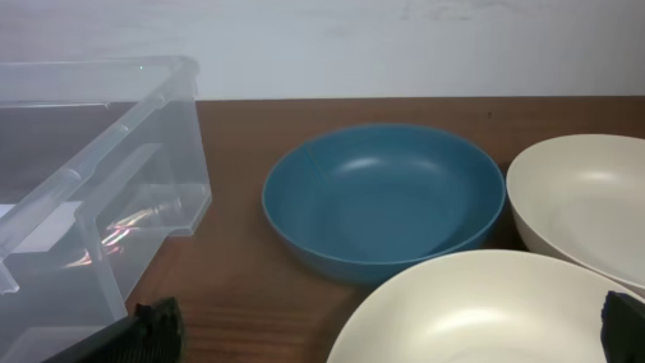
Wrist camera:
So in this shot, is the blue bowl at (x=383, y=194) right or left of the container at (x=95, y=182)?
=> right
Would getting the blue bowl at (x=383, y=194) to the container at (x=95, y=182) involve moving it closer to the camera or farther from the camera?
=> closer
